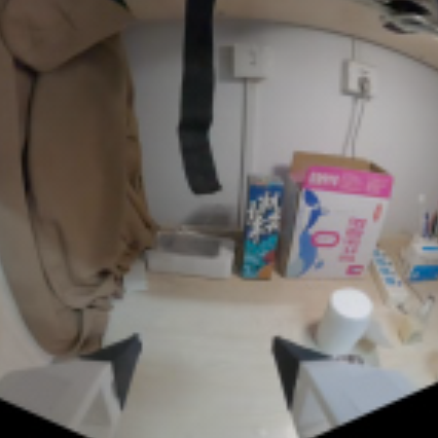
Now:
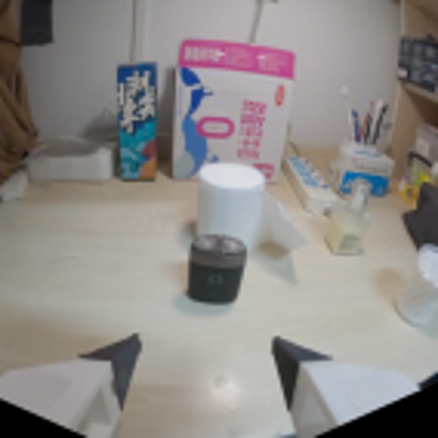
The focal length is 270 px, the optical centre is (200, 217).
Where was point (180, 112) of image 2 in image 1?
[299, 227]
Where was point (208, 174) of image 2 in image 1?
[337, 303]
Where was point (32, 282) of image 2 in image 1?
[195, 384]
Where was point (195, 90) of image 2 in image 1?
[314, 210]
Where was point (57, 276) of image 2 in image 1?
[217, 378]
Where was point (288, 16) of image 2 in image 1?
[378, 116]
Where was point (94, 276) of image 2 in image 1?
[248, 377]
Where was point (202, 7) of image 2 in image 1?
[307, 106]
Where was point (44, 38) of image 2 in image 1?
[213, 183]
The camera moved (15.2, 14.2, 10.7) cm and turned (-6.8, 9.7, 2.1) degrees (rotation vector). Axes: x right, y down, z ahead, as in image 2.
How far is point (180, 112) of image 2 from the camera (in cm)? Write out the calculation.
Same point in image 1: (299, 227)
Lens distortion: too large to triangulate
Estimated depth ≈ 47.0 cm
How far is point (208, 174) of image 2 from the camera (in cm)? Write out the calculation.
Same point in image 1: (337, 303)
Lens distortion: too large to triangulate
Estimated depth ≈ 33.1 cm
